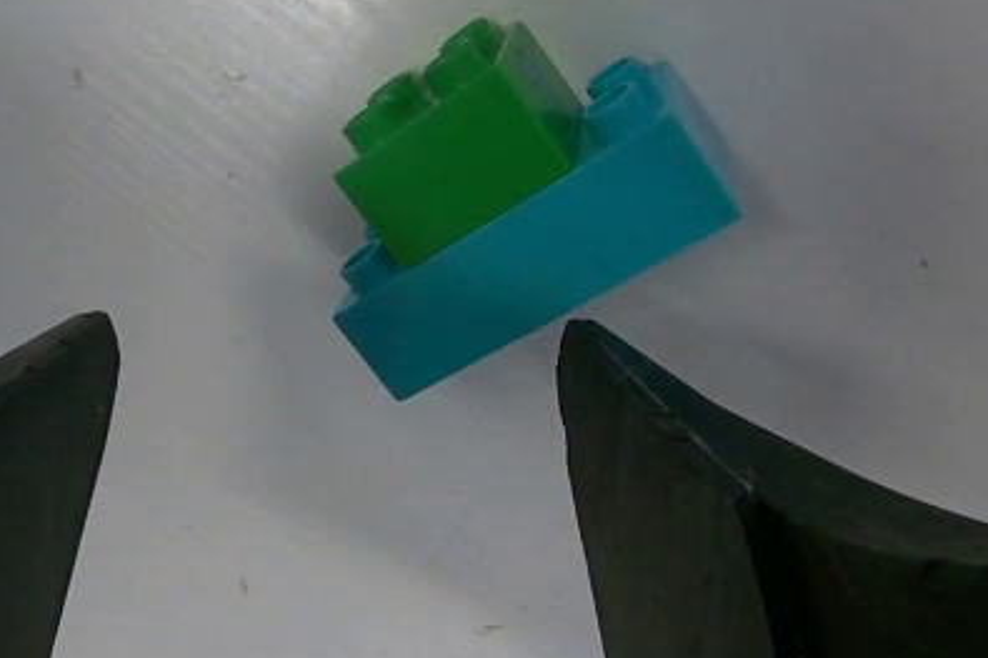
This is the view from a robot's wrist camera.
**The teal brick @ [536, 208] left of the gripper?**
No

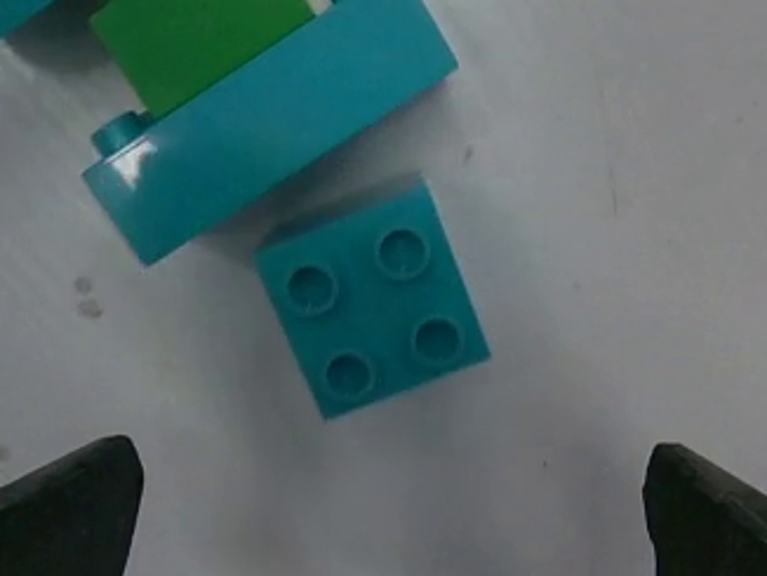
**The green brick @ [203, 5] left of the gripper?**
Yes

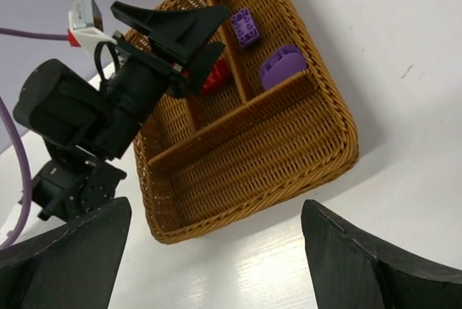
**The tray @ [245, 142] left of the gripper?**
No

